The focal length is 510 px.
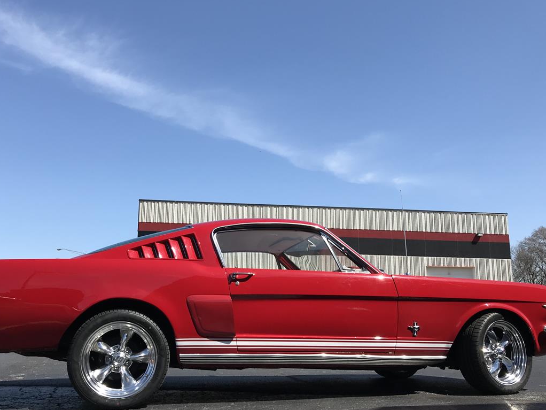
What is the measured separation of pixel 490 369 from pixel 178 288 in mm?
2802

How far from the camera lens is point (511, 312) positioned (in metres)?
4.67

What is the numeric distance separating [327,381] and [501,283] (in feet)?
6.29

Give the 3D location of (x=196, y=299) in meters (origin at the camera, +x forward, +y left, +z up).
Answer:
(3.83, 0.57, -0.70)

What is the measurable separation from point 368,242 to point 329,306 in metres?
30.6

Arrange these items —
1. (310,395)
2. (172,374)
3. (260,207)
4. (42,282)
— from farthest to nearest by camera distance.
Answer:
(260,207) > (172,374) > (310,395) > (42,282)

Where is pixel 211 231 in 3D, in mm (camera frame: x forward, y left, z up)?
(4221, 509, -217)

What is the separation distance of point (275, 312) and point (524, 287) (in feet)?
8.10

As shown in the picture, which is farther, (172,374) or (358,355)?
(172,374)

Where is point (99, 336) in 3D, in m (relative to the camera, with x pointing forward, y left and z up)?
(3.60, 1.22, -0.93)

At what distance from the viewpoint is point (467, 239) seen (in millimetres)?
35219

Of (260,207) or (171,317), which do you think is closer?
(171,317)

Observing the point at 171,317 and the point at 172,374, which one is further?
the point at 172,374

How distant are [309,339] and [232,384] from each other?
136 centimetres

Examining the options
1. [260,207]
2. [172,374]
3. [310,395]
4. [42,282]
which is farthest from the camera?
[260,207]

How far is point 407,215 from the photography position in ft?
116

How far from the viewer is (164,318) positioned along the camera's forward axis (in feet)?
12.5

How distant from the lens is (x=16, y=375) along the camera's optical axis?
17.8 ft

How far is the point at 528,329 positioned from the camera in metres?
4.70

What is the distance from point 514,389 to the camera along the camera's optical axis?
4.46 m

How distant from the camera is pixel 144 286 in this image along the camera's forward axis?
12.2 ft

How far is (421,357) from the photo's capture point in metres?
4.33

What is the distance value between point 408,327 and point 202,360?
5.67ft
